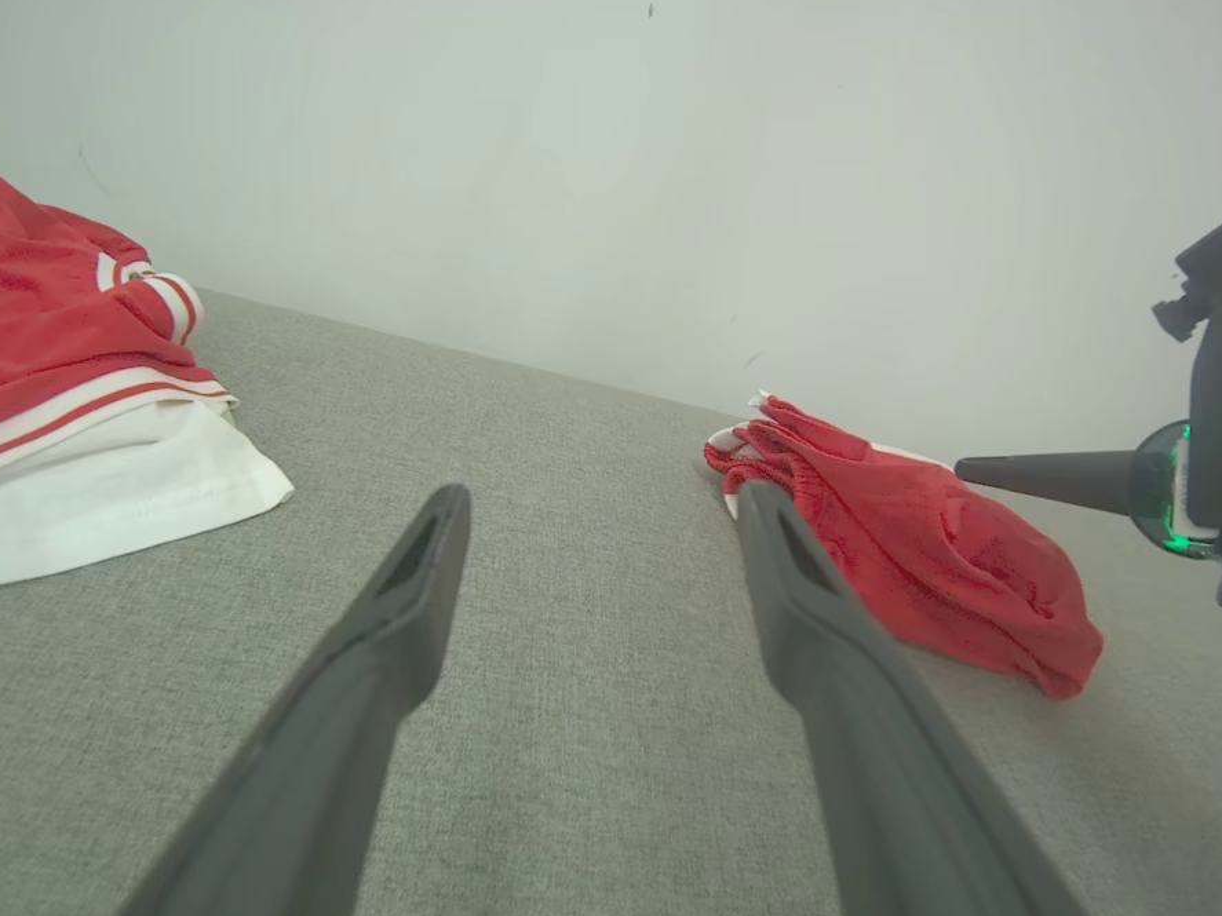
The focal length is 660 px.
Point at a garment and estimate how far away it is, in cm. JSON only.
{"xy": [926, 583], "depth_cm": 28.2}
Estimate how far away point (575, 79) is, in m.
0.52
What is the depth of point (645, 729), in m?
0.22
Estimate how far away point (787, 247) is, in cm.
59.5
